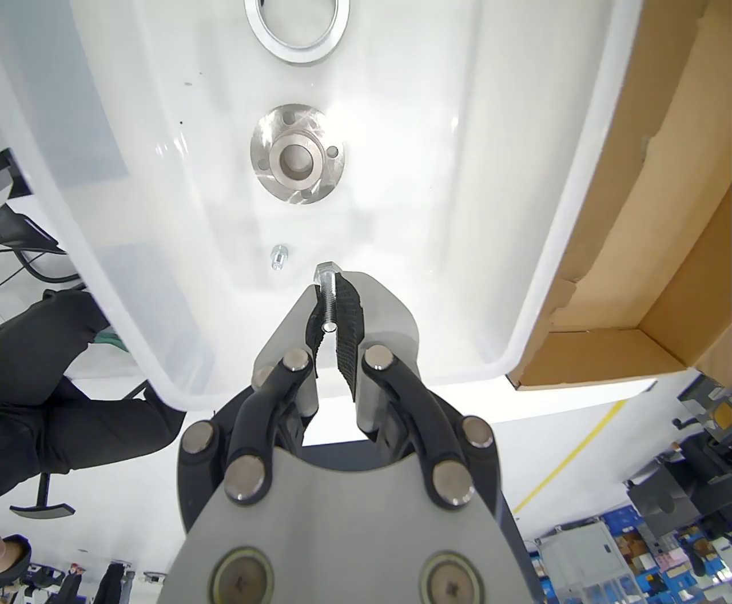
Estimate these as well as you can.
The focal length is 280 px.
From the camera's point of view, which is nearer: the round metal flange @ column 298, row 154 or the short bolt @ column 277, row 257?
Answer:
round metal flange
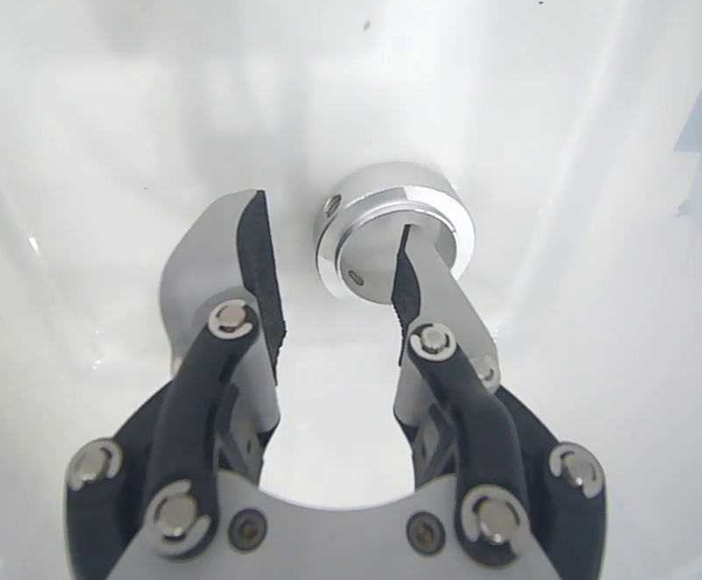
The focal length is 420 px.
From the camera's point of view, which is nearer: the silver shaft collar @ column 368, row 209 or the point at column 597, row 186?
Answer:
silver shaft collar @ column 368, row 209
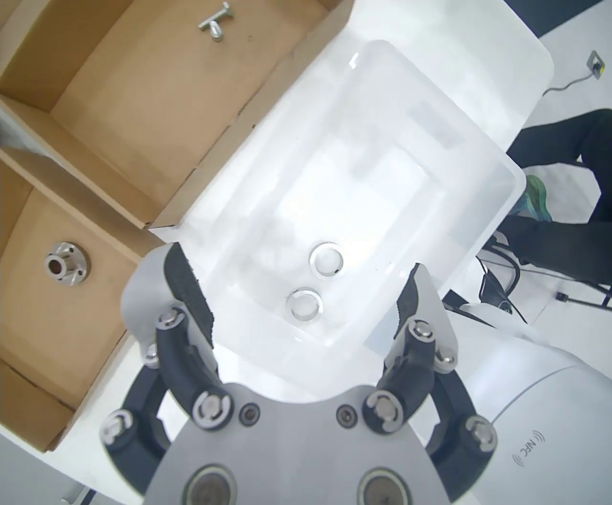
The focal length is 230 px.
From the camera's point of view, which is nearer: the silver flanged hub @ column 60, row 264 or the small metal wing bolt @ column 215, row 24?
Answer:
small metal wing bolt
